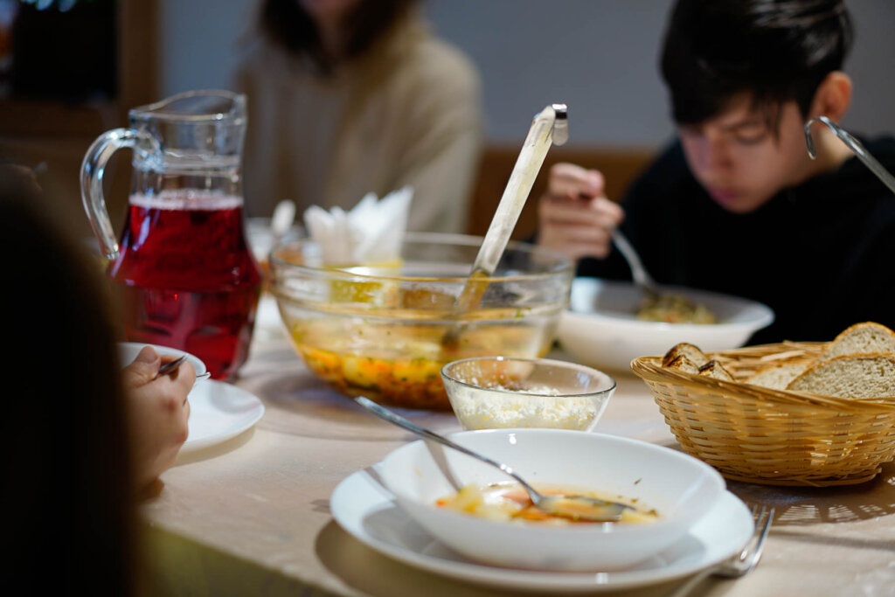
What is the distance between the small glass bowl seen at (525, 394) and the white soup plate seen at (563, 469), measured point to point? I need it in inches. Roughly 3.1 in.
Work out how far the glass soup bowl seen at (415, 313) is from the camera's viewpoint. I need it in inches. Looks like 42.6 in.
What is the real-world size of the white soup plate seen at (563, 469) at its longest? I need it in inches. I make the white soup plate seen at (563, 469) about 8.1 in.
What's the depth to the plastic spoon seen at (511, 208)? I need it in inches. That's 39.3 in.
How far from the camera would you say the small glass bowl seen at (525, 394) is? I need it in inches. Estimated at 36.7 in.
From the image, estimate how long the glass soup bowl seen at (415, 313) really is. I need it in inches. My estimate is 9.3 in.
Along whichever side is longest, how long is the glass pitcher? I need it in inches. 9.0 in.
